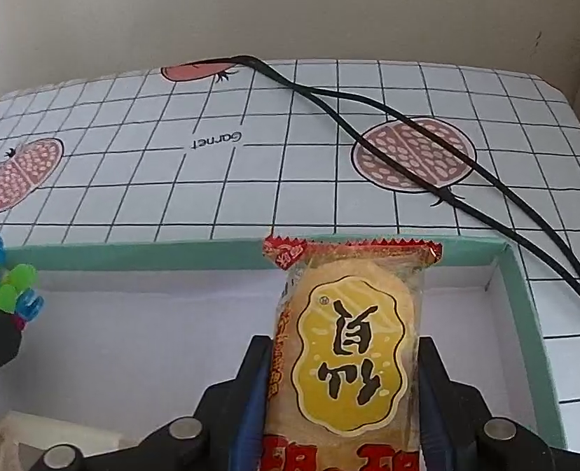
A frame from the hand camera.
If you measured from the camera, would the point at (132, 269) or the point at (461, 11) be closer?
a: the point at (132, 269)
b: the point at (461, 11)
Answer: a: the point at (132, 269)
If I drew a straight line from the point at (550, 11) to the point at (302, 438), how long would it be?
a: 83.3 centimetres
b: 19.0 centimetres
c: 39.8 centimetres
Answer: c: 39.8 centimetres
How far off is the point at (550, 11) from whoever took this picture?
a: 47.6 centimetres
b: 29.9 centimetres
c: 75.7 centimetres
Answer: b: 29.9 centimetres
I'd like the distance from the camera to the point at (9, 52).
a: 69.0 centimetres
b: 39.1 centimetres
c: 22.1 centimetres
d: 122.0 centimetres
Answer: b: 39.1 centimetres
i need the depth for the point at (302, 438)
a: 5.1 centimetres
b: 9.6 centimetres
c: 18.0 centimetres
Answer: b: 9.6 centimetres
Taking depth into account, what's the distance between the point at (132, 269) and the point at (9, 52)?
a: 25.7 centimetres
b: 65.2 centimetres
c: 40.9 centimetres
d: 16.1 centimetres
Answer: c: 40.9 centimetres
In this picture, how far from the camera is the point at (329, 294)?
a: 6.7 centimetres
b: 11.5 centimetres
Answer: b: 11.5 centimetres
